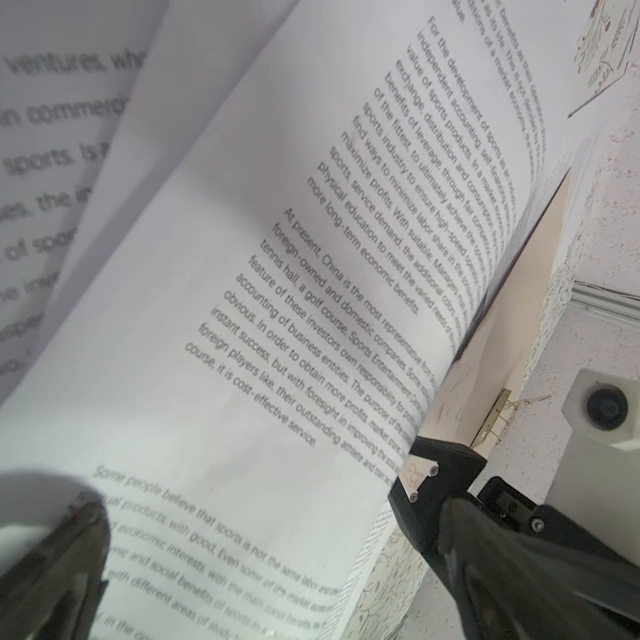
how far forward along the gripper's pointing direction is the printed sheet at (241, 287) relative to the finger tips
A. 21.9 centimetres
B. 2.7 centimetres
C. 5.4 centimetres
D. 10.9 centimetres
B
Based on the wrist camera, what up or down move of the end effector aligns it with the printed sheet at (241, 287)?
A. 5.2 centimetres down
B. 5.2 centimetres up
B
